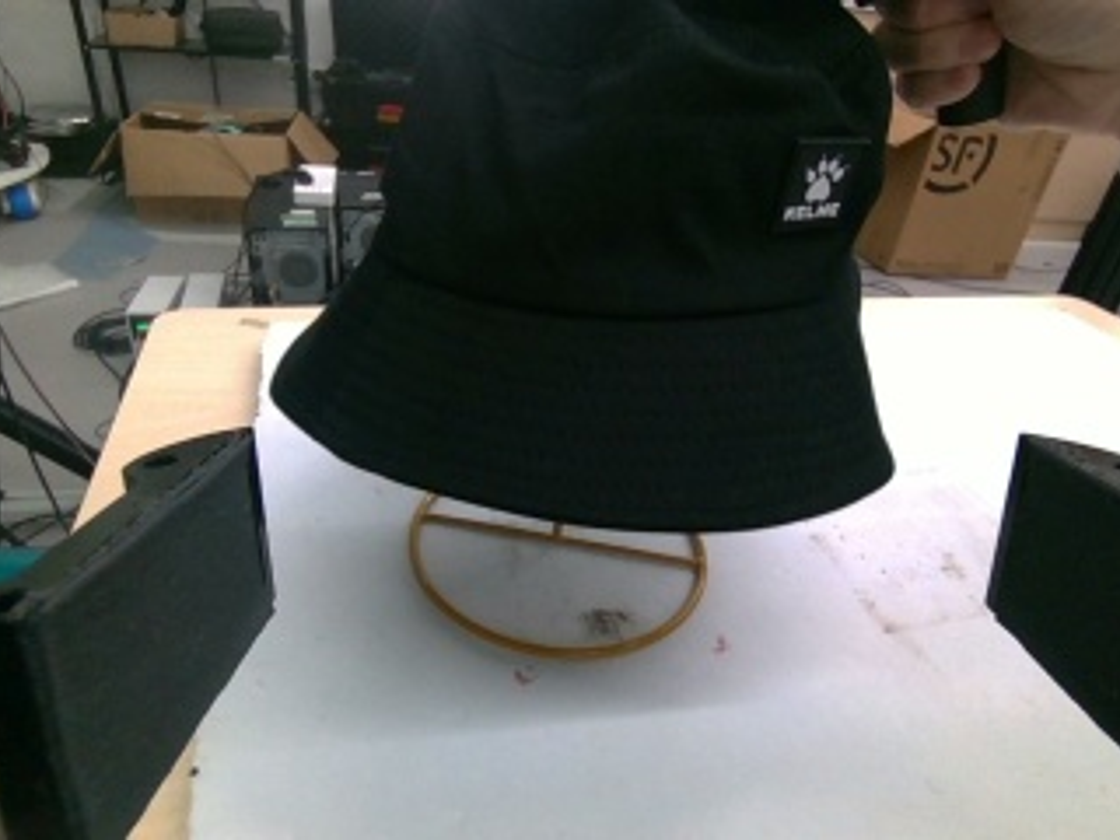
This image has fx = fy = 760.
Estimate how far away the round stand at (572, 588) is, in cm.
38.9
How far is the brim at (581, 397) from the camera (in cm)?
24.0
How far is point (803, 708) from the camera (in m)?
0.340
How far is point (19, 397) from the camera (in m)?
1.602
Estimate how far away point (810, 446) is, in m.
0.246
